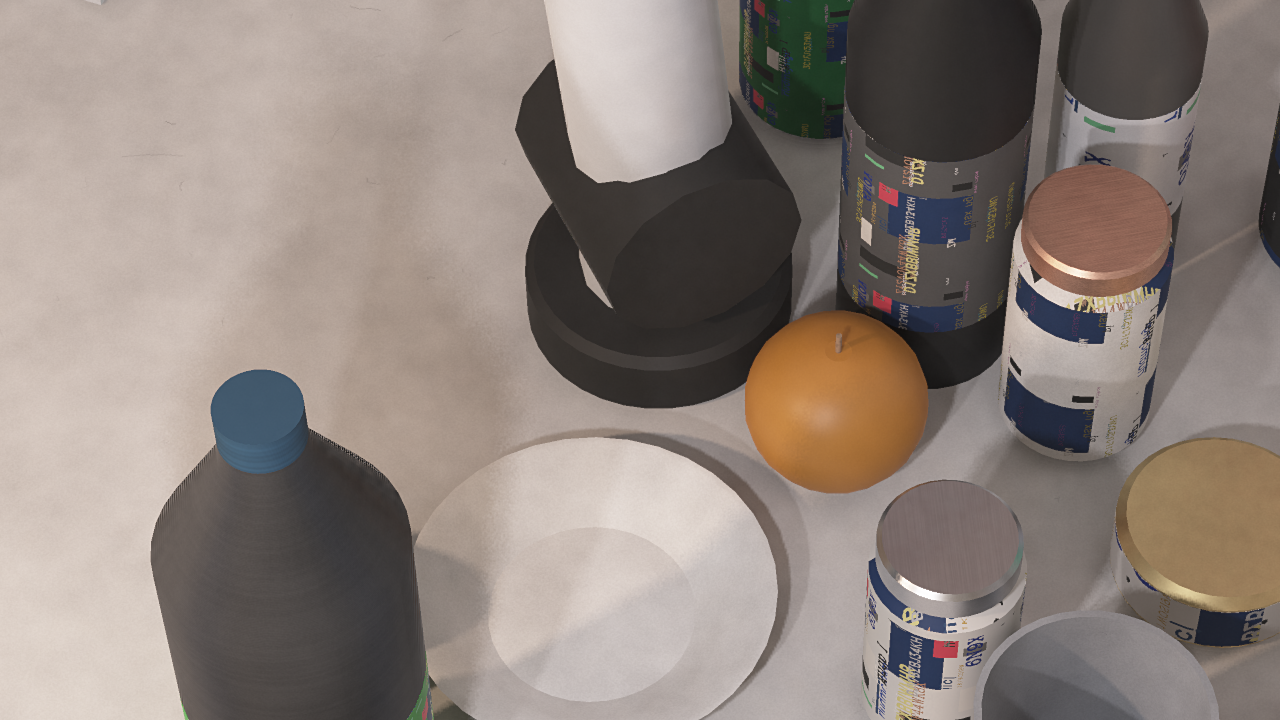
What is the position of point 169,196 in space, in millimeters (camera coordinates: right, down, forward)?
(-210, -73, 1621)

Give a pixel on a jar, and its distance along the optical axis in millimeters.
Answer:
(1085, 312), 1438 millimeters

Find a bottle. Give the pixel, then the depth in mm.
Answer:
(288, 572), 1188 mm

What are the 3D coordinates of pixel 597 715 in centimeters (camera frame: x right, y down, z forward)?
(-1.7, 14.1, 144.5)

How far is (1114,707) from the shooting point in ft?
4.63

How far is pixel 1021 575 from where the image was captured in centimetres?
137.7

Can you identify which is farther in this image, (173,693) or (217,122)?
(217,122)

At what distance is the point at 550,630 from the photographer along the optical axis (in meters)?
1.48

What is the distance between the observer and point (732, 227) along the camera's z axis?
1475 millimetres

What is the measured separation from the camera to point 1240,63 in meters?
1.66

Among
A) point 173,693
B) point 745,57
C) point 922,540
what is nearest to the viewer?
point 922,540

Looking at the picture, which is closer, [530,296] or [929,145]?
[929,145]

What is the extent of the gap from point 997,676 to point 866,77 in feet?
0.78

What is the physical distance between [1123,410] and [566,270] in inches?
9.56

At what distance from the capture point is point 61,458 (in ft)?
5.04

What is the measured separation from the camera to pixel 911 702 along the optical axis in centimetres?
140.9

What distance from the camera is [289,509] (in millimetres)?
1179

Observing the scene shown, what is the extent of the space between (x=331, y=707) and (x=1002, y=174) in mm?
382

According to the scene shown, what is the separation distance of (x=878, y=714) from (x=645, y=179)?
23.2cm
